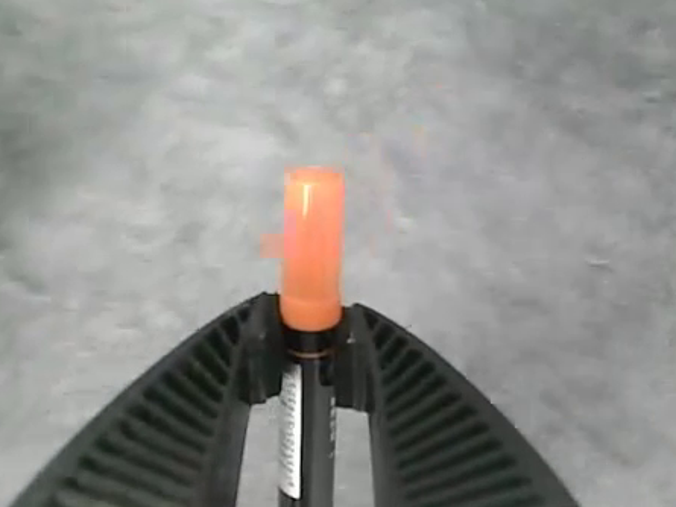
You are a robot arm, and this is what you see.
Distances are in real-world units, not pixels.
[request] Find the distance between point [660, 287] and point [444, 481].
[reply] 0.195 meters
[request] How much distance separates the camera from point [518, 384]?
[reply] 0.261 meters
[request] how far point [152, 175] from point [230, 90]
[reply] 0.040 meters
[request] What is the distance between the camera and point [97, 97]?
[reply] 0.226 meters
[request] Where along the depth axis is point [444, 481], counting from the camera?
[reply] 0.087 meters
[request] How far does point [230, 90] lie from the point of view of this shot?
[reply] 0.226 meters
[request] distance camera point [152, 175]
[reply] 0.235 meters
